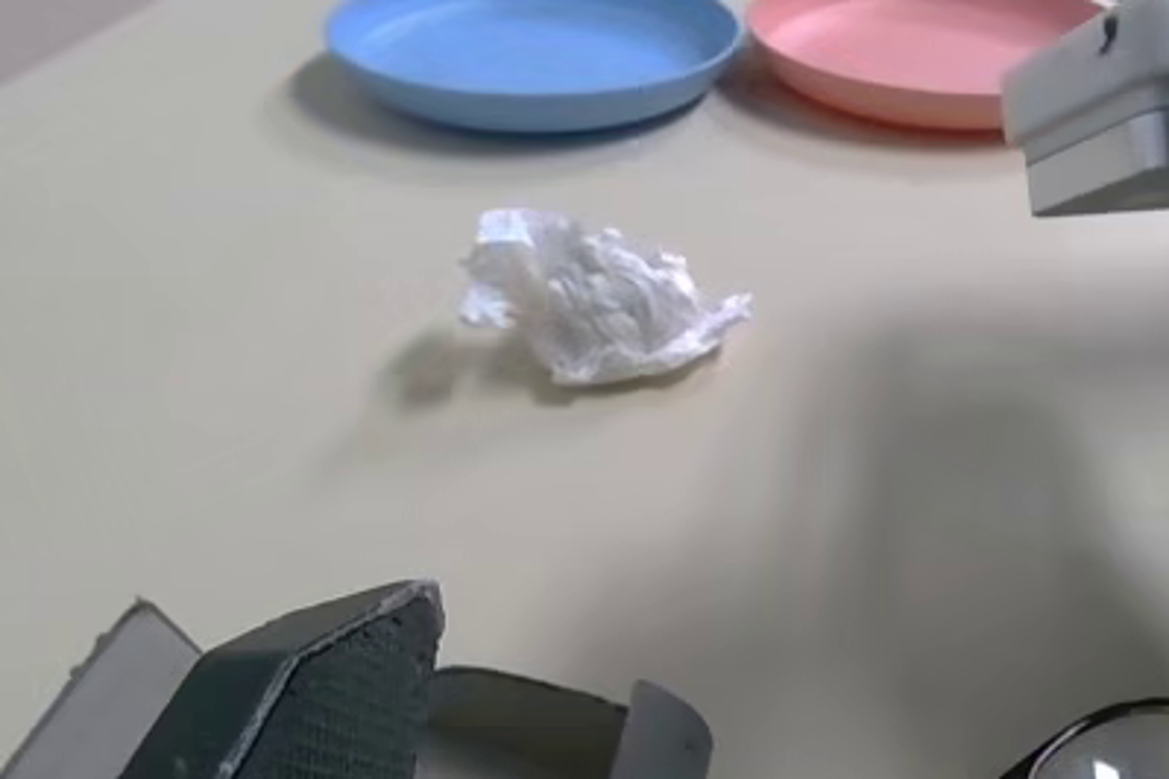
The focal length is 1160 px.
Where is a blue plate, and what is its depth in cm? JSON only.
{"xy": [435, 45], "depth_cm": 56.6}
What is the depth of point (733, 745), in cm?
24.6
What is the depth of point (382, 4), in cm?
57.7
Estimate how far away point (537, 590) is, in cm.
28.4
